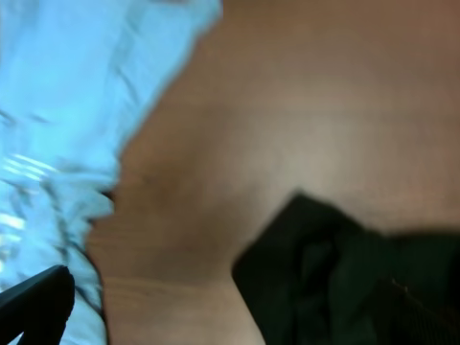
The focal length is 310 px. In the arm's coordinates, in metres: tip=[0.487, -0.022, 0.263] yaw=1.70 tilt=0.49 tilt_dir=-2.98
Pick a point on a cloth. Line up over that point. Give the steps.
Cloth: pixel (87, 57)
Going straight down, the gripper lands at: (227, 209)
Error right in the picture ~ -0.163 m
Error up in the picture ~ 0.175 m
Picture right, in the arm's axes = (cos(yaw), sin(yaw)) = (cos(1.70), sin(1.70)) = (-0.129, 0.992)
Picture up, in the arm's axes = (-sin(yaw), cos(yaw)) = (-0.992, -0.129)
Move = error right * picture right + error up * picture up = -0.163 * (-0.129, 0.992) + 0.175 * (-0.992, -0.129) = (-0.153, -0.184) m
Target = tip + move = (0.487, -0.022) + (-0.153, -0.184) = (0.334, -0.206) m
Length of the move = sqrt((-0.153)**2 + (-0.184)**2) = 0.239 m
Lined up before moving (within 0.02 m)? 0.239 >= 0.02, so no
